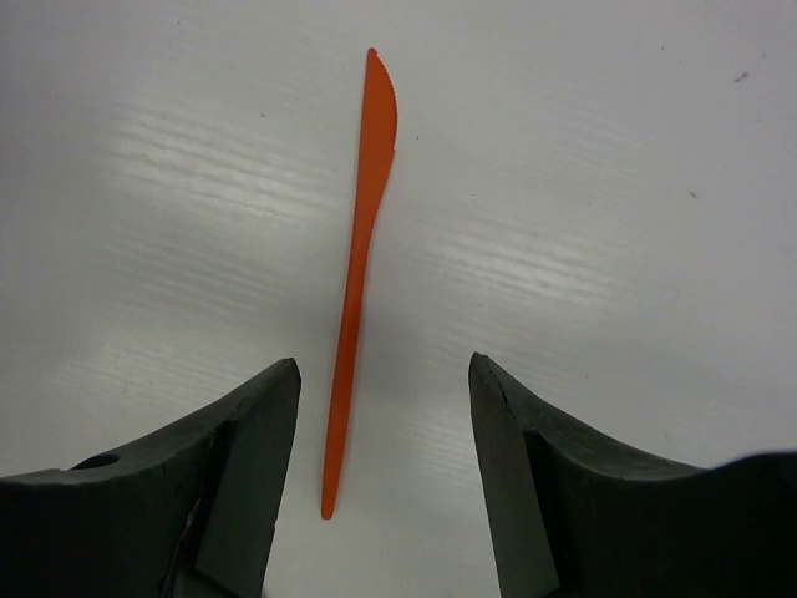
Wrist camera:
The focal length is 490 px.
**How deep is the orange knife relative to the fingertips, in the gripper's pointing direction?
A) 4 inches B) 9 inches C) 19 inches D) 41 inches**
A

